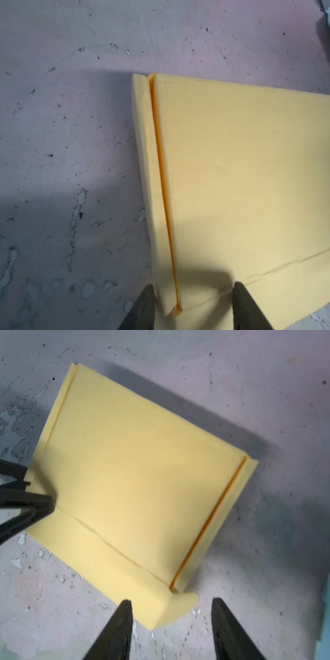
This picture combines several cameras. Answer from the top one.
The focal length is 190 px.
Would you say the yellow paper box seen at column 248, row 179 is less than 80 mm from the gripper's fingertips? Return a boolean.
True
